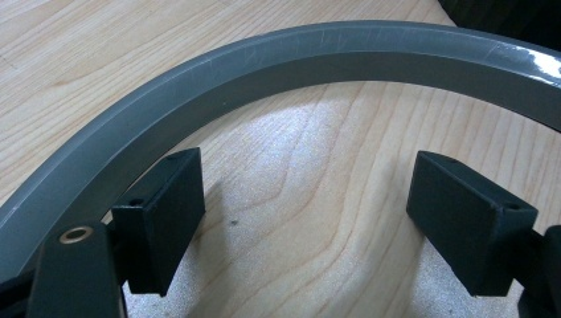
Depth order question: does the spot at (x=90, y=16) come after the spot at (x=173, y=215) going away from the camera? Return a boolean.
True
From where this photo was taken, how far away is the spot at (x=106, y=184)? Use cm. A rough figure will do. Don't use digits.
Nine centimetres
Depth reading at the spot at (x=543, y=74)? Use cm. A rough figure will do. Don't use digits.
Eleven centimetres
